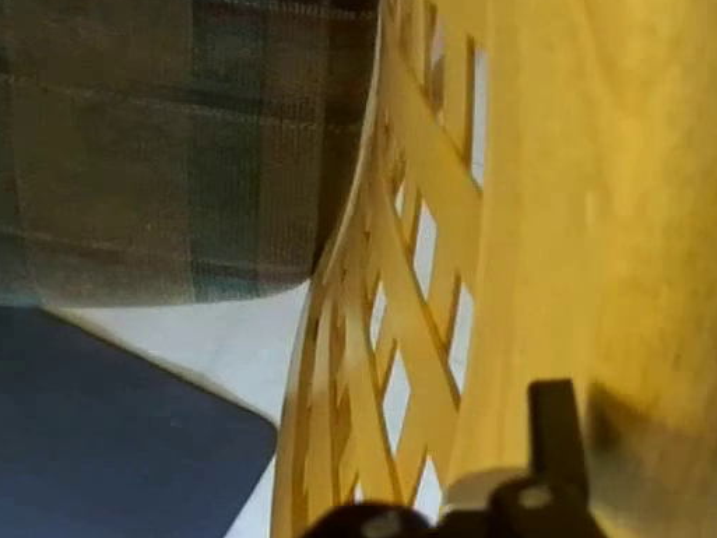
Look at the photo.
Q1. Is the separation between the spot at pixel (618,411) and the camera under 0.066 meters? Return a boolean.
A1. False

Q2. How far away from the viewer does the spot at pixel (228,362) sit? Measure in m.
A2. 1.37 meters

Q3. How far back from the lens is the spot at pixel (126,445)? Measure in m.
A3. 1.41 meters

Q4. Which one is closer up, the spot at pixel (88,192) or the spot at pixel (196,383)?
A4. The spot at pixel (88,192)

